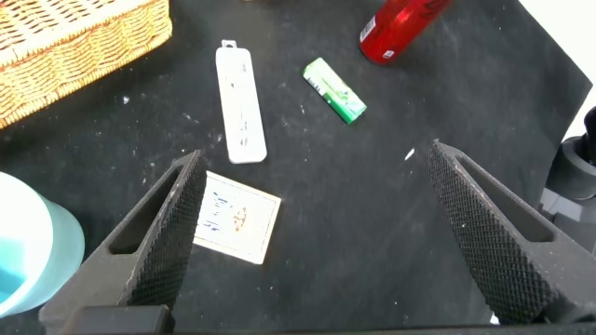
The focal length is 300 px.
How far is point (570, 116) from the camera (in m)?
0.529
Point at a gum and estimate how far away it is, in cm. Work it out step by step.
Position in the image: (336, 90)
Edge pixels: (309, 64), (358, 116)
Size in pixels = sqrt((358 - 309)**2 + (116 - 64)**2) = 71 px
Physical size ~ 8.2 cm
Distance from the camera = focal length * physical size / size in pixels = 300 * 8.2 / 71 = 34.6 cm
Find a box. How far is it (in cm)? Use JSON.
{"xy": [237, 216], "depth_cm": 26.2}
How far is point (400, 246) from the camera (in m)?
0.331
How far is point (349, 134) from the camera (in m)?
0.353
